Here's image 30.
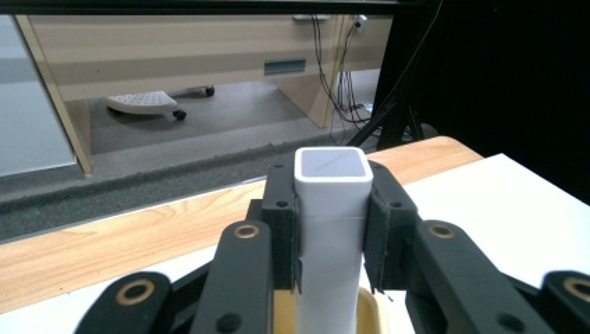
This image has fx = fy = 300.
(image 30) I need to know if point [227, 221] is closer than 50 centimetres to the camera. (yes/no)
yes
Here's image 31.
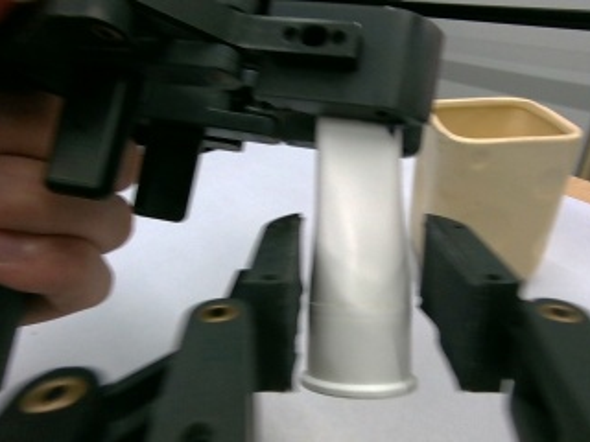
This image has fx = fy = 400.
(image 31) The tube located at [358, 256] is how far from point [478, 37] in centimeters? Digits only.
154.9
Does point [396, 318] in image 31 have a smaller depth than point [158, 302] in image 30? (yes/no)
no
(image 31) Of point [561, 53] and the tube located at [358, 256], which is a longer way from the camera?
point [561, 53]
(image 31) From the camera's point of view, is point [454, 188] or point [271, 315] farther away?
point [454, 188]
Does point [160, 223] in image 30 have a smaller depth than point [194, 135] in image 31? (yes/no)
no
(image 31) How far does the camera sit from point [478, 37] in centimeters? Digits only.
134.5
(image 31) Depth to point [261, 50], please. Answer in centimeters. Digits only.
6.9
